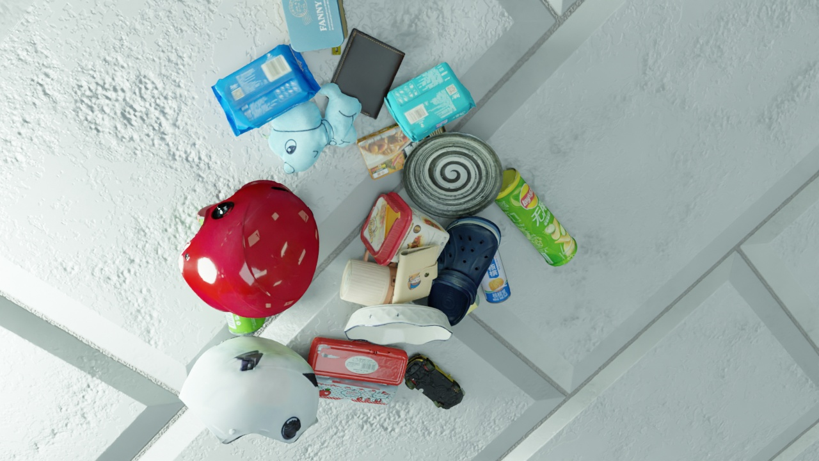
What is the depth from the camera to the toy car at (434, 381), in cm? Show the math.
Edge pixels: (407, 364), (461, 400)
Real span parallel to the image plane ≈ 13.9 cm
Span in the image = √((461 - 407)² + (400 - 364)²) = 65 px
Focal length ≈ 590 px
Distance from the camera = focal length × real span / span in the image = 590 × 13.9 / 65 = 126.2 cm
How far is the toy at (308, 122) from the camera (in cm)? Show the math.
Edge pixels: (274, 152), (358, 101)
Real span parallel to the image plane ≈ 16.5 cm
Span in the image = √((358 - 274)² + (152 - 101)²) = 98 px
Distance from the camera = focal length × real span / span in the image = 590 × 16.5 / 98 = 99.3 cm
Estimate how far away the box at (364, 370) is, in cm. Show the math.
Edge pixels: (307, 361), (405, 372)
Real span parallel to the image plane ≈ 20.1 cm
Span in the image = √((405 - 307)² + (372 - 361)²) = 99 px
Distance from the camera = focal length × real span / span in the image = 590 × 20.1 / 99 = 119.8 cm
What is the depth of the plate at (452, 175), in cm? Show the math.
Edge pixels: (401, 175), (502, 175)
Real span parallel to the image plane ≈ 18.0 cm
Span in the image = 502 - 401 = 101 px
Distance from the camera = focal length × real span / span in the image = 590 × 18.0 / 101 = 105.1 cm
